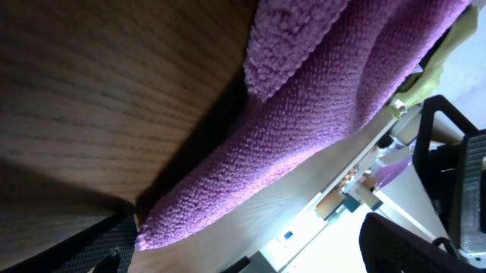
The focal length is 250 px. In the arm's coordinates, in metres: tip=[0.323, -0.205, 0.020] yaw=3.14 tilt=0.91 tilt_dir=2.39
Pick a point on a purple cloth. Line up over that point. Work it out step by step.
Purple cloth: pixel (336, 49)
Going straight down, the gripper lands at: (221, 200)
Error right in the image: about 0.049 m
Error up in the image: about 0.048 m
Image right, in the arm's axes = (cos(yaw), sin(yaw)) = (cos(3.14), sin(3.14)) = (-1.000, 0.002)
Image up, in the arm's axes = (-sin(yaw), cos(yaw)) = (-0.002, -1.000)
Move = error right * image right + error up * image up = 0.049 * (-1.000, 0.002) + 0.048 * (-0.002, -1.000) = (-0.049, -0.048) m
New position = tip + move = (0.323, -0.205) + (-0.049, -0.048) = (0.274, -0.253) m
Distance to move = sqrt((-0.049)^2 + (-0.048)^2) = 0.069 m
Lined up before moving (within 0.02 m)? 0.069 >= 0.02, so no
